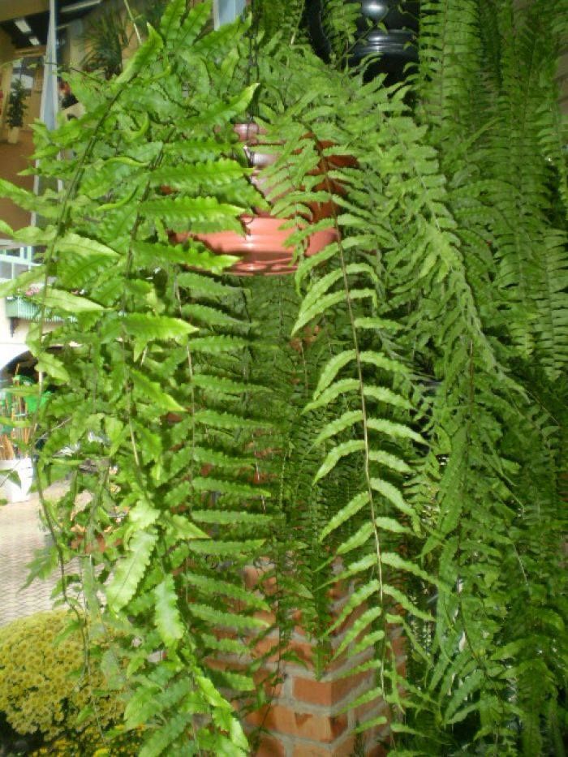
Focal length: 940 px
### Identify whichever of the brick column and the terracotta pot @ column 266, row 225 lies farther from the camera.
The brick column.

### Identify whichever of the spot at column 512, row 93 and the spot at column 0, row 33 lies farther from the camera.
The spot at column 0, row 33.

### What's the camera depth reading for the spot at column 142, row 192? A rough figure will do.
1.1 m.

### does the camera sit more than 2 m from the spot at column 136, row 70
No.

